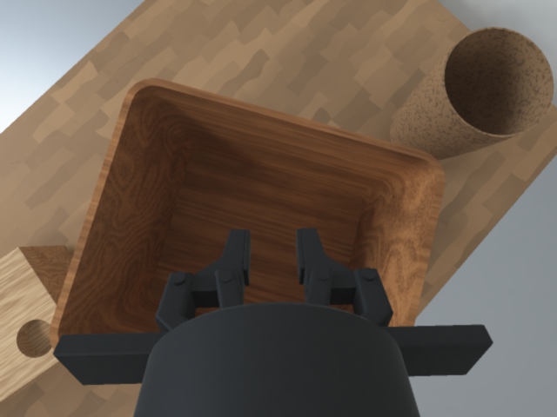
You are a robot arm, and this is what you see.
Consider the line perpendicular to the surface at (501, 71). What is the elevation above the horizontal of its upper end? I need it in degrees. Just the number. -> 2
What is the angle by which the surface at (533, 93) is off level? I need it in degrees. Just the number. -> 89
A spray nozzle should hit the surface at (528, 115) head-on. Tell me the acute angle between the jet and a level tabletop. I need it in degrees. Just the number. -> 0
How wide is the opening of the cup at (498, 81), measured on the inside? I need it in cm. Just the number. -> 9.2
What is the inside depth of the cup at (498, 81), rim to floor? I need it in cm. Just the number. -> 14.3
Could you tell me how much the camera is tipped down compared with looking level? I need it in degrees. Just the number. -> 84
